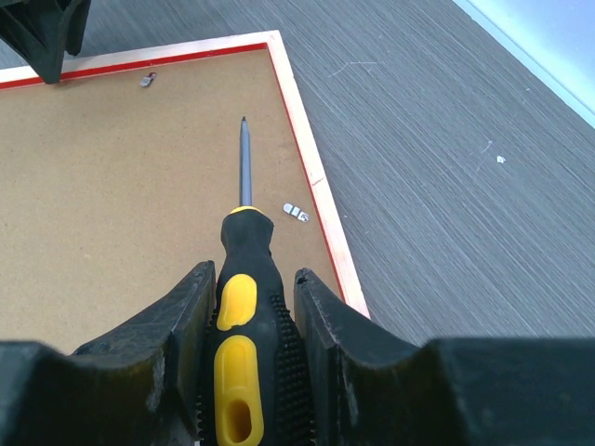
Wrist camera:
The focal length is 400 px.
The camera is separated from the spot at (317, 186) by thirty-five centimetres.
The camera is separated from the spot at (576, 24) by forty-two centimetres.
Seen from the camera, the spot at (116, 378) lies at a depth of five centimetres.
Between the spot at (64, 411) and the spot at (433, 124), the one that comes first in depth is the spot at (64, 411).
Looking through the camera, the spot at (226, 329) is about eleven centimetres away.
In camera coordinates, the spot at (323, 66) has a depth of forty-two centimetres.
